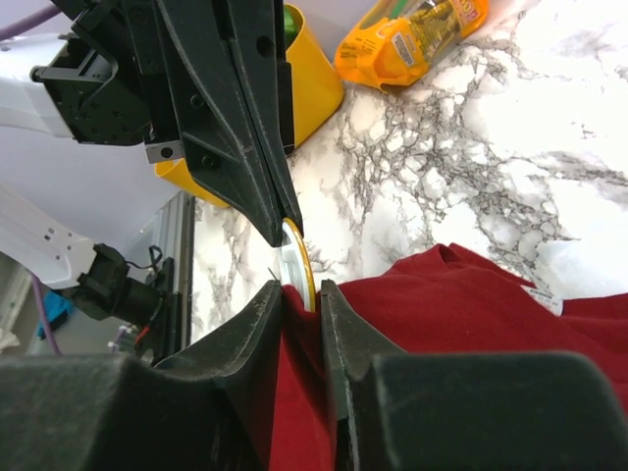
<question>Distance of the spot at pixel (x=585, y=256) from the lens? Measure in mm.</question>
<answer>It's roughly 260 mm from the lens.</answer>
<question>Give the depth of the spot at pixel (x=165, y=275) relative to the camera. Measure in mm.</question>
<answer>Around 640 mm.</answer>
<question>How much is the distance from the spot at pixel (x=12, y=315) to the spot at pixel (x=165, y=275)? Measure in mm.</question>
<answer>The distance is about 2059 mm.</answer>
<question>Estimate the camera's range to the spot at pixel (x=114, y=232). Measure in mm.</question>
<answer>I'd estimate 850 mm.</answer>
